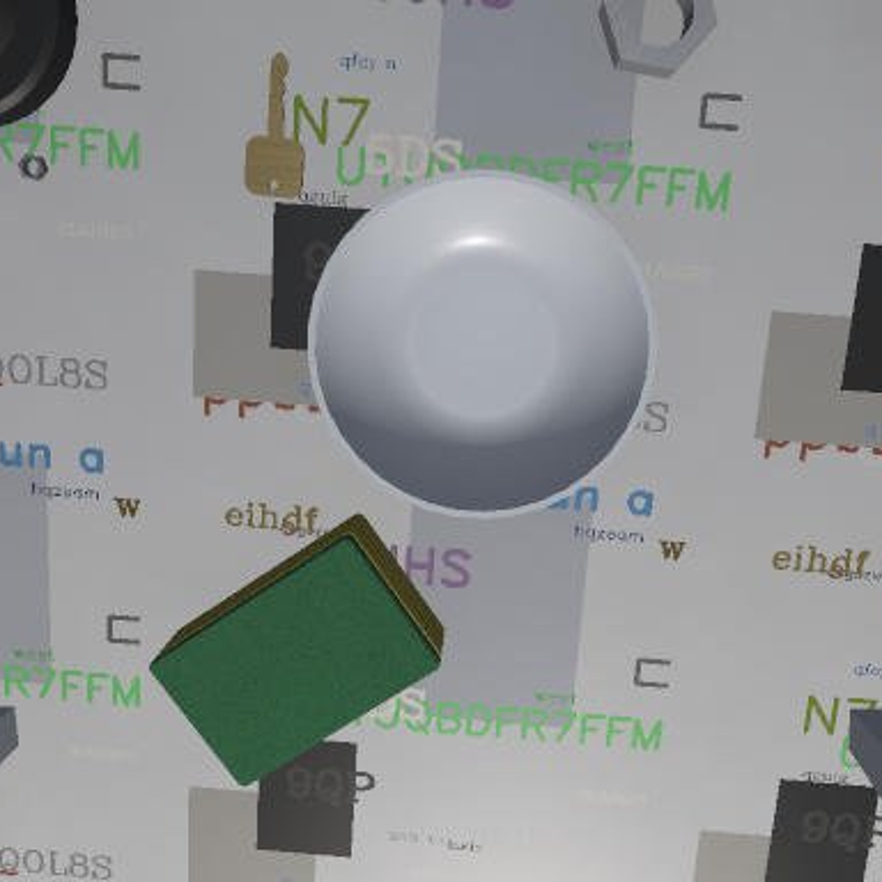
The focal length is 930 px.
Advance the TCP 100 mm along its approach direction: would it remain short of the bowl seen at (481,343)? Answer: yes
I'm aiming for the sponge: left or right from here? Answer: left
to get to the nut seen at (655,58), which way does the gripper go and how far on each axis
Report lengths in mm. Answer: right: 65 mm, then up: 131 mm, then forward: 284 mm
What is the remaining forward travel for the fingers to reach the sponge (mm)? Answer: approximately 272 mm
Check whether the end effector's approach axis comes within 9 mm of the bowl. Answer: no
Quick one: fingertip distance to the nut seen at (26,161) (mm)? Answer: approximately 369 mm
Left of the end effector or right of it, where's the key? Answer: left
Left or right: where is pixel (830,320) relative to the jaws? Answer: right
